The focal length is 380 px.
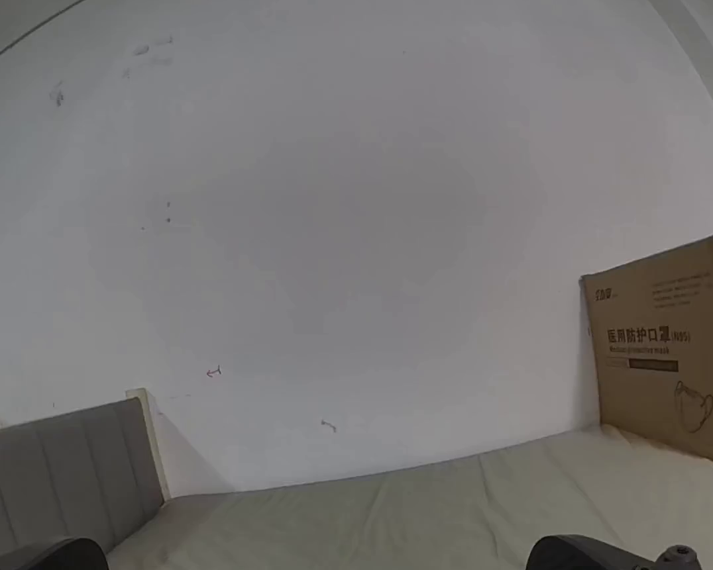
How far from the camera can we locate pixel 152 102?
126.0cm

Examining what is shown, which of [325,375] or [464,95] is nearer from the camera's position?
[325,375]

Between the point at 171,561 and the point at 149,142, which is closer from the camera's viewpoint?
the point at 171,561

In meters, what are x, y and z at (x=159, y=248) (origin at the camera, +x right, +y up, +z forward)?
(-0.655, 0.144, 1.154)

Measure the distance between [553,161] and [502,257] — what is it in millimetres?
447

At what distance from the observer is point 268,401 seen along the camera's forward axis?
1.074 m

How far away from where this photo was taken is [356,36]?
1.311m

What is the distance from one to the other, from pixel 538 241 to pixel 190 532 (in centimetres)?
133.8

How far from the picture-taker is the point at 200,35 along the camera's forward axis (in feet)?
4.338

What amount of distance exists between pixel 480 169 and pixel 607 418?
3.031 feet

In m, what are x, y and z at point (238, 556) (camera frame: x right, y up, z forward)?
(-0.228, -0.533, 0.582)

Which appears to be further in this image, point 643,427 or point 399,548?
point 643,427

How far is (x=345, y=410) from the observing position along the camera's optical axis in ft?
3.521

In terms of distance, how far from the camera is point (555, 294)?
1146 mm

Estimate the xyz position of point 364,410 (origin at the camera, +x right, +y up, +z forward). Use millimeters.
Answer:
(28, -373, 1074)

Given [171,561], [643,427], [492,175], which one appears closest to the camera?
[171,561]

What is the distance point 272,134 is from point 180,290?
0.614 m

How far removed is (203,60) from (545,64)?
4.509 feet

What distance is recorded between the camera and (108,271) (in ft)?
3.736

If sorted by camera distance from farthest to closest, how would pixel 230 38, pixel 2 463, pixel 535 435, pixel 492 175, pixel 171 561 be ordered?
1. pixel 230 38
2. pixel 492 175
3. pixel 535 435
4. pixel 171 561
5. pixel 2 463

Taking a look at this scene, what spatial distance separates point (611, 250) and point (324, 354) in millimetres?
1083

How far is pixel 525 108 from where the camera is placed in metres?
1.259

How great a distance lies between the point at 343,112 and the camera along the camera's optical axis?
4.077 feet
